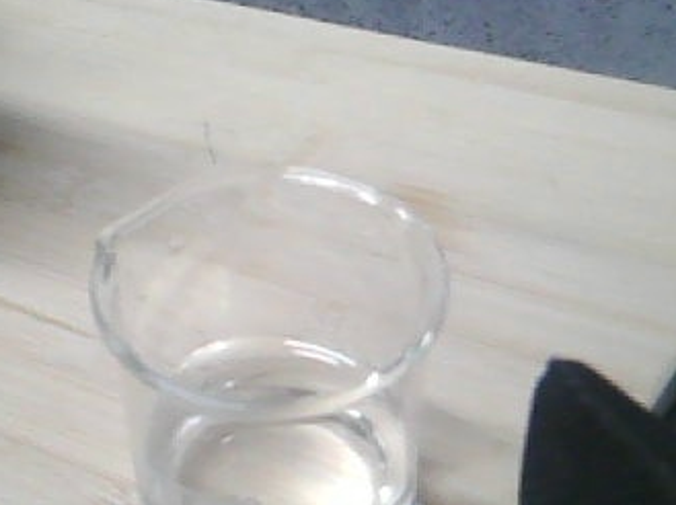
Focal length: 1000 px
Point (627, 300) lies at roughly 21.9 centimetres from the camera.
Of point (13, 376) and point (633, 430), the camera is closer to point (633, 430).
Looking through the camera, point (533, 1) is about 36.4 centimetres away.
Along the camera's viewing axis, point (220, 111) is 27.5 centimetres out.
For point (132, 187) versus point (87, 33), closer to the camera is point (132, 187).
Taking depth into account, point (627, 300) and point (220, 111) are 11.9 centimetres apart.
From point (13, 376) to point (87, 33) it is 14.5 centimetres.
